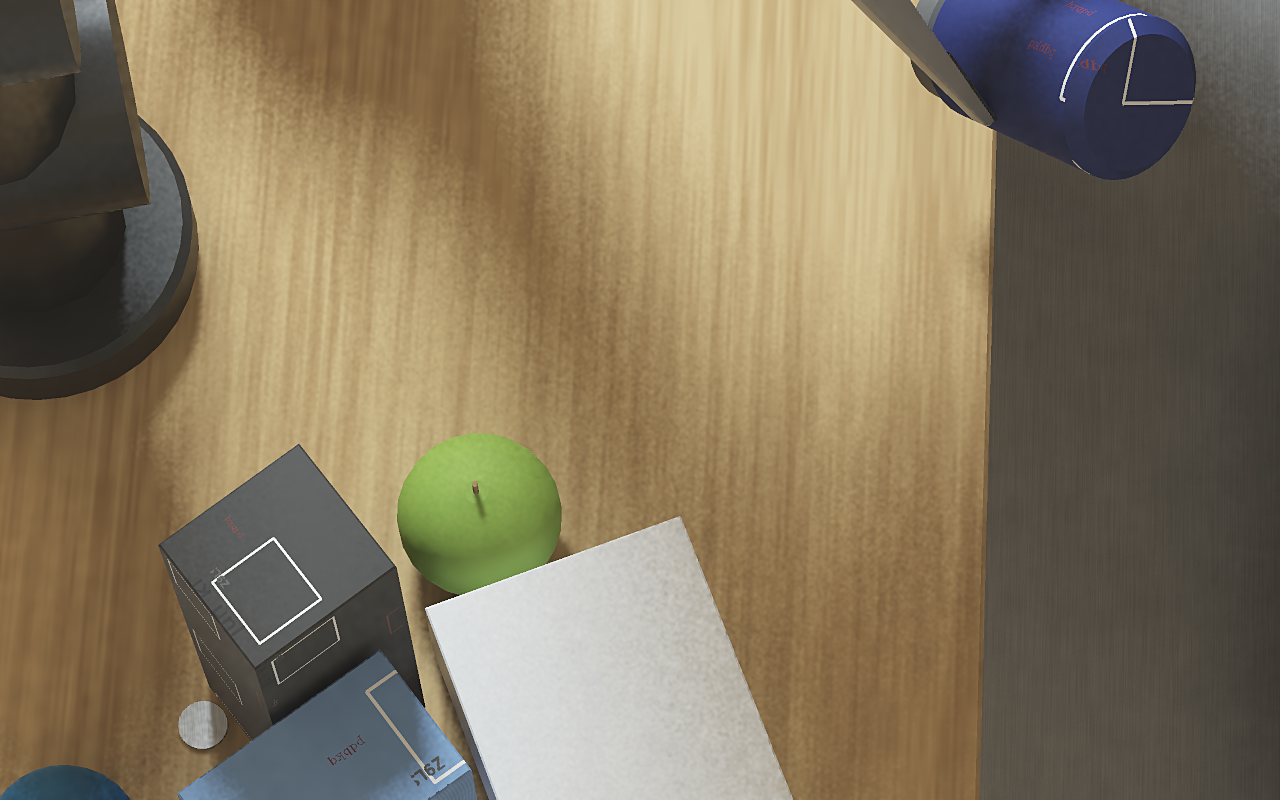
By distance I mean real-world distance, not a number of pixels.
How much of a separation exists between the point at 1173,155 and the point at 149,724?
1150 mm

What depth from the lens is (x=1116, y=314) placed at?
2.93 m

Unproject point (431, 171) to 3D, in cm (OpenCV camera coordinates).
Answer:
(-9.3, -10.2, 208.0)

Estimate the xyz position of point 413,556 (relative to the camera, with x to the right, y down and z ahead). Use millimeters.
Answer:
(-96, 66, 1979)

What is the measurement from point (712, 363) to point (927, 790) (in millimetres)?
213

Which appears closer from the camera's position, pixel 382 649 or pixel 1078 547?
pixel 382 649

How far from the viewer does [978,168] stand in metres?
2.08

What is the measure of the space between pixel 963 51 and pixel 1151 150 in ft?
0.30

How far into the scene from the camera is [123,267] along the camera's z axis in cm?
202.9

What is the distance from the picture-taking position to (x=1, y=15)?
4.997 ft

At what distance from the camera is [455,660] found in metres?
1.94

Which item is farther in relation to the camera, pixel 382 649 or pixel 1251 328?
pixel 1251 328

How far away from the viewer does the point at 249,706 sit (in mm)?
1904

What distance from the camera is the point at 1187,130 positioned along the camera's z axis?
9.742 ft

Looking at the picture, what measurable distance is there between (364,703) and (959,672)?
0.941 feet

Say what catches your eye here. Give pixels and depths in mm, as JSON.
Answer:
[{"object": "box", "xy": [285, 593], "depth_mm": 1805}, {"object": "coin", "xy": [203, 725], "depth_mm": 1994}]

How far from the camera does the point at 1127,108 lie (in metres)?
1.93

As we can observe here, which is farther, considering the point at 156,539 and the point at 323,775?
the point at 156,539
